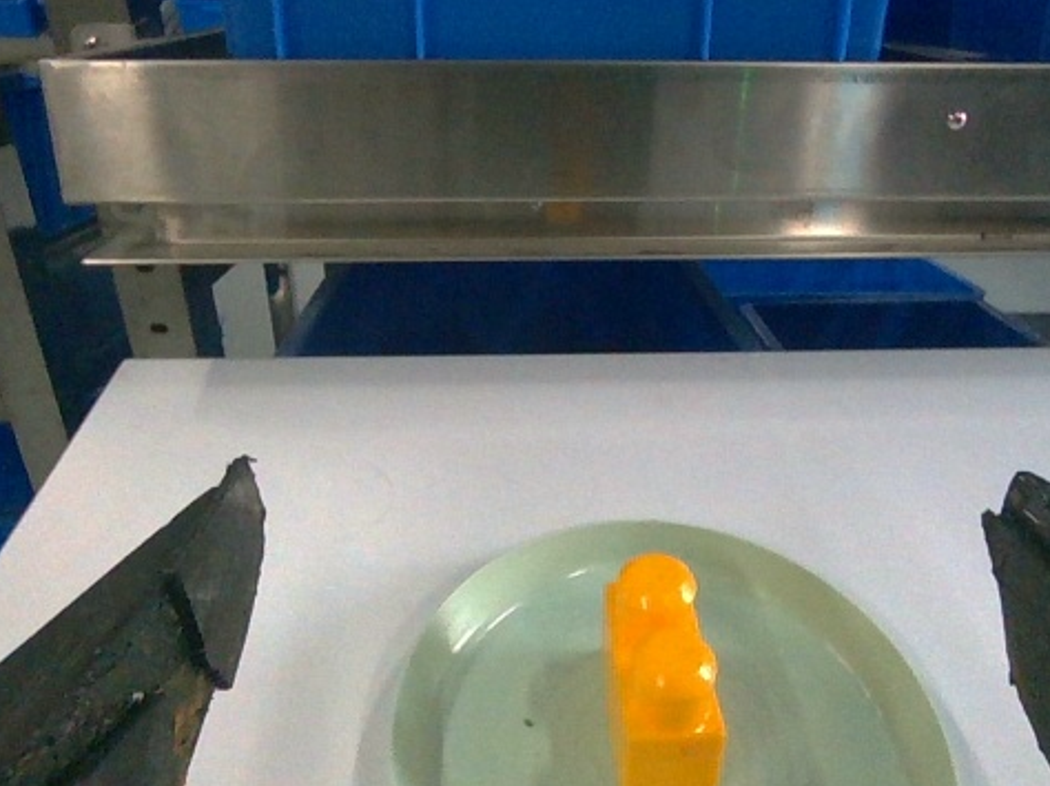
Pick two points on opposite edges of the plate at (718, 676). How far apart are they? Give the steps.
True span ~ 17.8 cm
Edge pixels: (404, 676), (913, 676)
Apparent span = 913 - 404 = 509 px
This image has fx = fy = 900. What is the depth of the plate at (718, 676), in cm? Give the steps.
Depth = focal length * true span / apparent span = 900 * 17.8 / 509 = 31.5 cm
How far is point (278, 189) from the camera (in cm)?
43.9
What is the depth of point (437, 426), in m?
0.458
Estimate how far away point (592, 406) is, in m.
0.474
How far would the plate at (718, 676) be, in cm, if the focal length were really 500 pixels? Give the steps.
Depth = focal length * true span / apparent span = 500 * 17.8 / 509 = 17.5 cm
